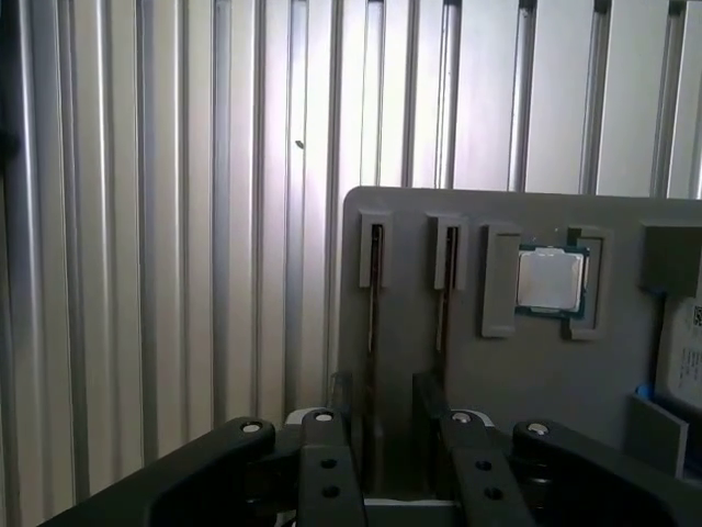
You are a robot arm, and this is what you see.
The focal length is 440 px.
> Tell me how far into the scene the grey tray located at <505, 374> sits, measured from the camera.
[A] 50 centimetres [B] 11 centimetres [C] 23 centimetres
C
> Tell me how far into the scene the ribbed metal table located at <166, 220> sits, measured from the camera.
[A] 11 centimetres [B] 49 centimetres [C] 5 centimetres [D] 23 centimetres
D
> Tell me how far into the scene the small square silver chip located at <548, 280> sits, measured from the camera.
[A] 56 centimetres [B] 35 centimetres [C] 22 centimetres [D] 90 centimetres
C
